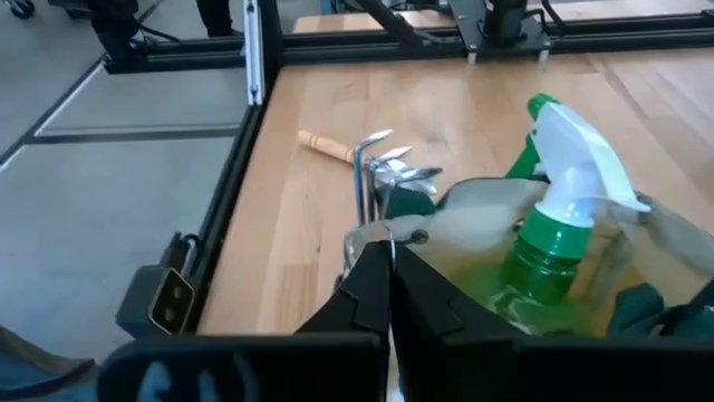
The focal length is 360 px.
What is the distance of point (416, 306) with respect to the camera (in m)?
0.07

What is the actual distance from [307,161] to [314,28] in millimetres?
358

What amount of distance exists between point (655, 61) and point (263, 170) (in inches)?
22.70

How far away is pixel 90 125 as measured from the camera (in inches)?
79.23

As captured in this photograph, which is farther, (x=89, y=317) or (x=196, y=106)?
(x=196, y=106)

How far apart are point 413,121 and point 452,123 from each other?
0.161 ft

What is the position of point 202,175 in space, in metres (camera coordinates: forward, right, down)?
(1.666, -0.707, -0.109)

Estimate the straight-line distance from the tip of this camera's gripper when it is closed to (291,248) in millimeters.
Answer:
250

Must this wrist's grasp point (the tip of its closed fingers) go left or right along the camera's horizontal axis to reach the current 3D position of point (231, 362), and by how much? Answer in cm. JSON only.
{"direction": "left", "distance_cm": 2.2}

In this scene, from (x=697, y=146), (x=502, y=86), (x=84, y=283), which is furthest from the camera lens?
(x=84, y=283)

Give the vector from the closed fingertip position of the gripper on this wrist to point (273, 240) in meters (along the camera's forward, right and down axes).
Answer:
(0.245, -0.091, 0.022)

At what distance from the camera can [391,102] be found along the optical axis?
497 millimetres

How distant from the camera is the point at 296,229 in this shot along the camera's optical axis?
0.36m

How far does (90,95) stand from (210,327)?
2.59 m

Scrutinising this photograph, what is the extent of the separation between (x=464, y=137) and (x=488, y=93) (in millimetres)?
106

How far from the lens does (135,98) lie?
2.17 metres

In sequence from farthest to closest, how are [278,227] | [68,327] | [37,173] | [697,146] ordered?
[37,173] → [68,327] → [697,146] → [278,227]

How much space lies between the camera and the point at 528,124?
447 millimetres

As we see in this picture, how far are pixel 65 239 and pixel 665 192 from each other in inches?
73.57

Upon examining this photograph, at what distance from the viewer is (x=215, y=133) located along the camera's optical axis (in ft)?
6.16

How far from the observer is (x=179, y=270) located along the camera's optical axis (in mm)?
300

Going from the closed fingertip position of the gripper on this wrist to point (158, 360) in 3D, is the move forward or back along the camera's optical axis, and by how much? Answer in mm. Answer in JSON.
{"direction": "back", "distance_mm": 76}

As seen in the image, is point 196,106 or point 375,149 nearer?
point 375,149

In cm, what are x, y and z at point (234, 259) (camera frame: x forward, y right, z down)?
(34.3, -11.5, 5.7)

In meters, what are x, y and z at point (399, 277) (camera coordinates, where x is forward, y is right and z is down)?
(0.083, 0.010, 0.018)

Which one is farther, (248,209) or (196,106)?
(196,106)

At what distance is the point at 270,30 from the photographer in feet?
1.78
